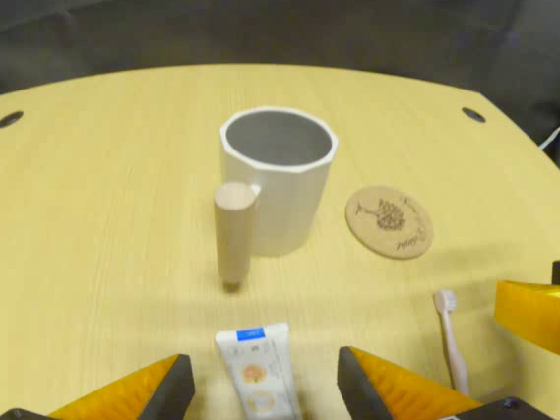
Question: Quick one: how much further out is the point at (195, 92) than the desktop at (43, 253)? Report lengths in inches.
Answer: around 9.1 inches

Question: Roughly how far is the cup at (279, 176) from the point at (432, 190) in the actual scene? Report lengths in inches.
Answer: around 9.7 inches

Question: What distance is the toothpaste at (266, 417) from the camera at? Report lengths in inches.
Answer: around 6.3 inches

